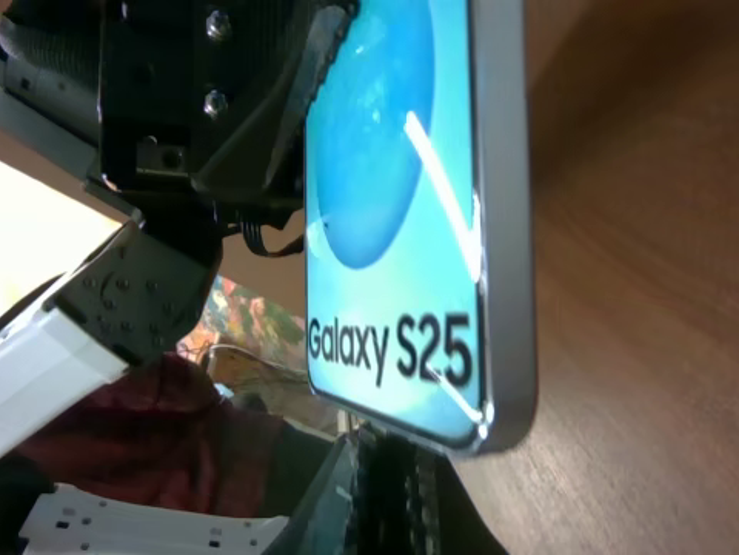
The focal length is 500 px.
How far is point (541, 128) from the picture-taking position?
0.73 m

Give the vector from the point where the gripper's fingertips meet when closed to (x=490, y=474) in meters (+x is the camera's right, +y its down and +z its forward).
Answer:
(0.120, 0.162, 0.404)

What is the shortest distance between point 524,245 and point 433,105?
0.075 feet

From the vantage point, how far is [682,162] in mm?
465

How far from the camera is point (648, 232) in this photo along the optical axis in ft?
1.52

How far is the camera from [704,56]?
50.6 cm

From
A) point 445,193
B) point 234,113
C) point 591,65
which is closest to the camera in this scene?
point 445,193

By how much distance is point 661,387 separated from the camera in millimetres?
382

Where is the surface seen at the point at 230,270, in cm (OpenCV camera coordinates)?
(-23.8, -1.2, 86.2)

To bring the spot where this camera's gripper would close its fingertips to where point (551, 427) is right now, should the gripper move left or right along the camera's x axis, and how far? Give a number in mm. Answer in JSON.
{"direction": "right", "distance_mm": 167}

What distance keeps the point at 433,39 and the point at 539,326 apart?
0.51 meters

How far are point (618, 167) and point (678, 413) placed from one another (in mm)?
291

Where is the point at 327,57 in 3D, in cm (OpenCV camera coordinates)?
(-0.9, -4.6, 10.4)

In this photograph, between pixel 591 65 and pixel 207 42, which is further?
pixel 591 65

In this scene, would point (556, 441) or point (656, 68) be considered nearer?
point (556, 441)

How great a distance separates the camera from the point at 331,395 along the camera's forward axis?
9.9 cm

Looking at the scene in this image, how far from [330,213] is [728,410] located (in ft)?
1.16

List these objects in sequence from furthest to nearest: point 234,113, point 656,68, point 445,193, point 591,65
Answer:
point 591,65 > point 656,68 > point 234,113 > point 445,193

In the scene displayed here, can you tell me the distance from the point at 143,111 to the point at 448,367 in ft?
0.47

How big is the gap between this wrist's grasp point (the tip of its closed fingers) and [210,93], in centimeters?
11.1

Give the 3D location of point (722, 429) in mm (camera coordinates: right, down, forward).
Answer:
(237, 102, 328)

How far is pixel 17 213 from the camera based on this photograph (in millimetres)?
2306

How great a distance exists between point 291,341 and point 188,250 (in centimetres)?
256.3

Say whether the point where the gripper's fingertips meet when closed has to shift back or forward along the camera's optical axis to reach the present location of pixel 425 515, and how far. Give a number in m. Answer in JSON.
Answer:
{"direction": "back", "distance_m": 0.031}

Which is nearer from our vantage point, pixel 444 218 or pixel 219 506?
pixel 444 218

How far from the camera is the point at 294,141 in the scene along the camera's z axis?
0.439 feet

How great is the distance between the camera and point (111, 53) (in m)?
0.15
